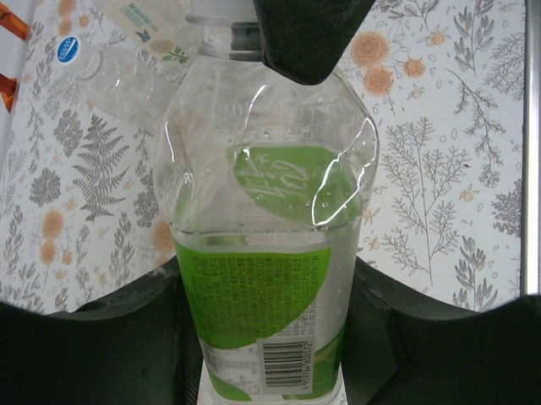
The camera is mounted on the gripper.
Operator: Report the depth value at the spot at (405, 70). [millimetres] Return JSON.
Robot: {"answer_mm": 354}
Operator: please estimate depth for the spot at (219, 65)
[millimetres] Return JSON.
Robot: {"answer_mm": 79}
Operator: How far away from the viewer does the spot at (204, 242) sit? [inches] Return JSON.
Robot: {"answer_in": 3.2}
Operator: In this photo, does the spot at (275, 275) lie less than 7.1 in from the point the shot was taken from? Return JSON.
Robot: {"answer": true}
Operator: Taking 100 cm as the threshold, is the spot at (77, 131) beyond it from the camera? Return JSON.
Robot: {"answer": false}
